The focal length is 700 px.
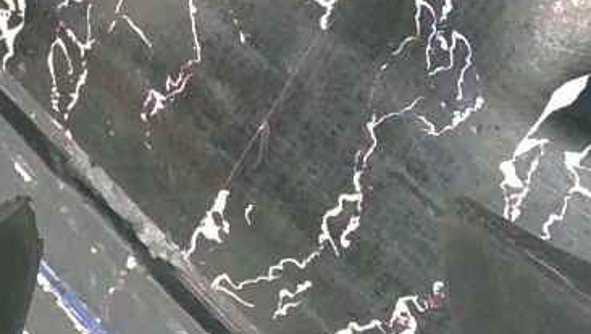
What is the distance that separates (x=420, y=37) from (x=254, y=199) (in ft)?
0.30

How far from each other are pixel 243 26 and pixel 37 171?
0.16m

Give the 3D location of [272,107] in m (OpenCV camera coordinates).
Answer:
(-0.008, -0.020, 0.232)

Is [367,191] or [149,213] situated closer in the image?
[367,191]

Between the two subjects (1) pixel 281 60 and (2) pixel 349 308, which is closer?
(1) pixel 281 60

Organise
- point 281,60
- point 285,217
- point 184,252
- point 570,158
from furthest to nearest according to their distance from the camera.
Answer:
point 184,252, point 285,217, point 281,60, point 570,158

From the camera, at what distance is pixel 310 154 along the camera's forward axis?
0.23 meters

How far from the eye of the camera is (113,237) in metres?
0.32

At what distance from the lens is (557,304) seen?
0.315 feet

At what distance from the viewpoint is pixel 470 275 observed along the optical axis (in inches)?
5.21

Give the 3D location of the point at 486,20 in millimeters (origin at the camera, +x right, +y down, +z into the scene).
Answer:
(49, -38, 181)

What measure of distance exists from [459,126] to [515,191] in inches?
0.91

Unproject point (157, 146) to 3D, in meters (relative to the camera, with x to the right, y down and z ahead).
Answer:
(-0.054, -0.008, 0.271)

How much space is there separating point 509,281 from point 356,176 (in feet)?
0.37

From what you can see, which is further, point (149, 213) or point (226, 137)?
point (149, 213)

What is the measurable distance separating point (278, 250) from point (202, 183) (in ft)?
0.13

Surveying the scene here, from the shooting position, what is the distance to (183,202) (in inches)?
10.85

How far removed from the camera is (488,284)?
0.404 feet

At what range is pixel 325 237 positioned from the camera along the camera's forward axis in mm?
242

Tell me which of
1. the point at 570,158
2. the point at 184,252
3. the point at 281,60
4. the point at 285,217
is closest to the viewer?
the point at 570,158

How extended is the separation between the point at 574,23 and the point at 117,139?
181 mm

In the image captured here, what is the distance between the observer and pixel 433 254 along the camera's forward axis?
220 mm

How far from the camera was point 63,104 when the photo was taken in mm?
294
